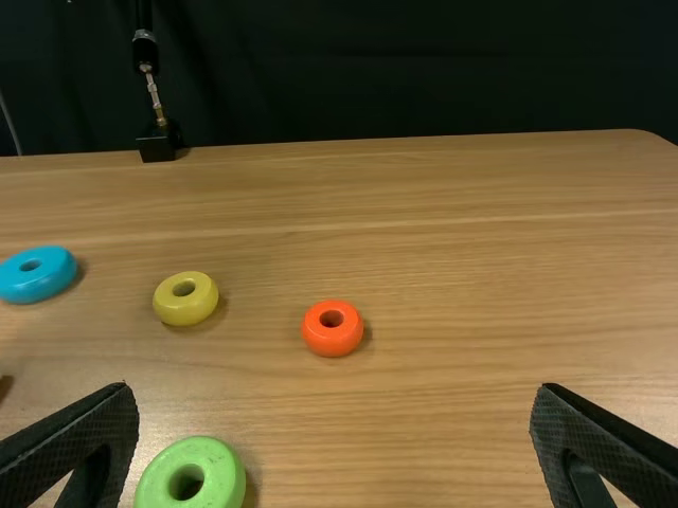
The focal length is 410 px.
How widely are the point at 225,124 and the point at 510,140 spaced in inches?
17.36

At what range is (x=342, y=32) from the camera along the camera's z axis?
23.29 inches

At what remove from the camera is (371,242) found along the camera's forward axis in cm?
39.3

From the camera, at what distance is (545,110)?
638mm

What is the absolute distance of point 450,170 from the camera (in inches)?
20.09

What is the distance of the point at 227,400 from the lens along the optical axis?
26.0cm

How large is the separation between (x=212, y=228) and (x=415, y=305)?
0.739 ft

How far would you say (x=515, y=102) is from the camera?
0.633 m

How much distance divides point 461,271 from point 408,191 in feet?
0.487

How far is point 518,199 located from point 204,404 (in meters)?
0.375

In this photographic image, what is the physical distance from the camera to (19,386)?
0.274 meters

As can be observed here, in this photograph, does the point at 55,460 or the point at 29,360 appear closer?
the point at 55,460

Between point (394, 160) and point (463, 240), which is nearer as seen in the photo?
point (463, 240)

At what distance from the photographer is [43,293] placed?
34.0 centimetres

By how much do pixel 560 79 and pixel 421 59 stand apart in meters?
0.214

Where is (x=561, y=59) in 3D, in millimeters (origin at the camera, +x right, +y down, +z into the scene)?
(337, -289, 598)

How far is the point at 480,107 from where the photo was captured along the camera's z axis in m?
0.640

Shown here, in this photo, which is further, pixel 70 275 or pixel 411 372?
pixel 70 275

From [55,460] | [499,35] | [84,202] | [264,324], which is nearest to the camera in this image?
[55,460]

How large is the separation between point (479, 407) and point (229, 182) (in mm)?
382

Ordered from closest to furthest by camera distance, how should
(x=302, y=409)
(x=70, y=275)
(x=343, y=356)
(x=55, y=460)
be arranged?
(x=55, y=460) < (x=302, y=409) < (x=343, y=356) < (x=70, y=275)

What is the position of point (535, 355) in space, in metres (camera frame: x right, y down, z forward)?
(0.139, 0.068, 0.279)

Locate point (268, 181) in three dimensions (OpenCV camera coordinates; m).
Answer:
(-0.078, -0.091, 0.505)
